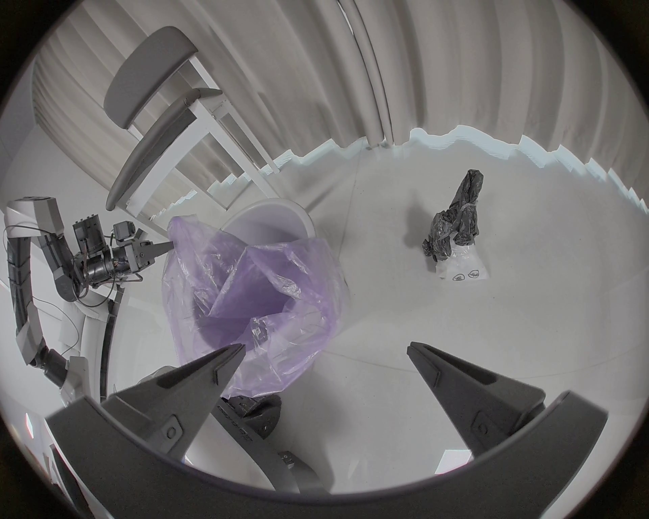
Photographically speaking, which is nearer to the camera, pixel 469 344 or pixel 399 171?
pixel 469 344

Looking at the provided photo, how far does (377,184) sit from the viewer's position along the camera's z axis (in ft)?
1.64

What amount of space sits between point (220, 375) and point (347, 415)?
348mm

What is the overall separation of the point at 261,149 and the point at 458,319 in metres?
0.86

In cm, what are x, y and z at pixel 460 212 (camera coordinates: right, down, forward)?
(20.2, -6.9, 21.3)

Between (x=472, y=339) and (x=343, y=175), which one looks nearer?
(x=472, y=339)

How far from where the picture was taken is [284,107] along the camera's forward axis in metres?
0.51

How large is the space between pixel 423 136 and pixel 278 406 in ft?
3.11

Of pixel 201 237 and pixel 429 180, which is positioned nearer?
pixel 201 237

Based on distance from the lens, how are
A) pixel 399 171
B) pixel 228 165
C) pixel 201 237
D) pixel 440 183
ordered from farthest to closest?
1. pixel 228 165
2. pixel 399 171
3. pixel 440 183
4. pixel 201 237

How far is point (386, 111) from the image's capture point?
41.4cm

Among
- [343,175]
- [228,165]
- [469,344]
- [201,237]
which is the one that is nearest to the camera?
[201,237]

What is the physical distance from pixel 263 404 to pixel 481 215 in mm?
657

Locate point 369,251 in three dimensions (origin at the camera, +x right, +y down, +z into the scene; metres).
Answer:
(0.111, -0.019, 0.419)

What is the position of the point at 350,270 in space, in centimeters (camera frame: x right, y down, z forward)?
(6.4, 2.7, 41.7)

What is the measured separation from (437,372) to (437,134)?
70.9 cm

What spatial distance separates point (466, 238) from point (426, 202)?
9.32 inches

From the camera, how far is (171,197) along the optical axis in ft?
4.39

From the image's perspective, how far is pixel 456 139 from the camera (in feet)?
1.52

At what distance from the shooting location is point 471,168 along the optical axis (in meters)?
0.40

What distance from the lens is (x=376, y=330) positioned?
0.34m

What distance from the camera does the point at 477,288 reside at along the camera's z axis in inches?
11.15

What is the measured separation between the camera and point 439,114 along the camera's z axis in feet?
1.29
